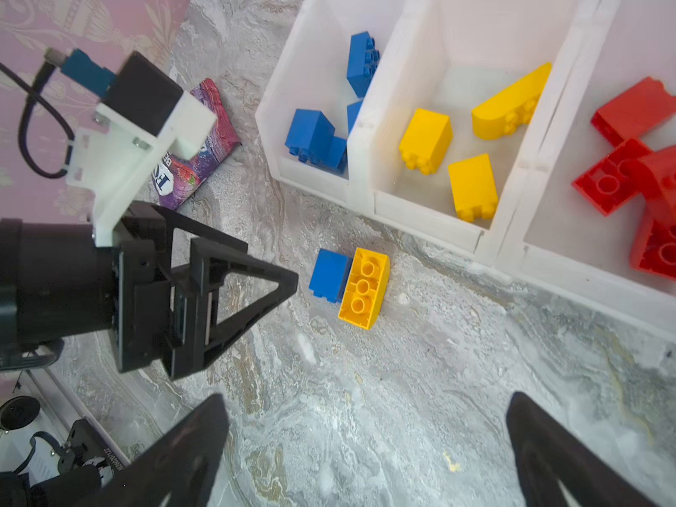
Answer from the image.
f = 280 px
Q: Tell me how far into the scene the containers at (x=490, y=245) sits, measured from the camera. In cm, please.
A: 19.6 cm.
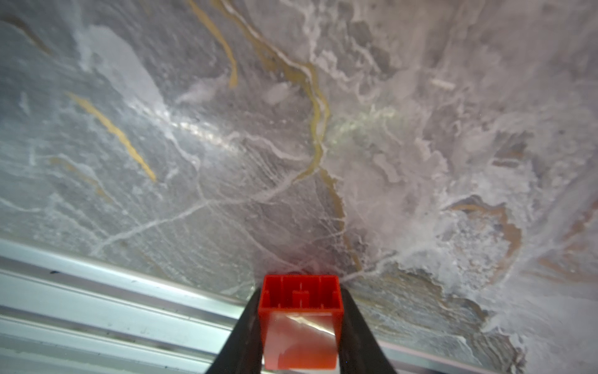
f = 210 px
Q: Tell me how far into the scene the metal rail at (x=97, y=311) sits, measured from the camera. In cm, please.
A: 9.9 cm.
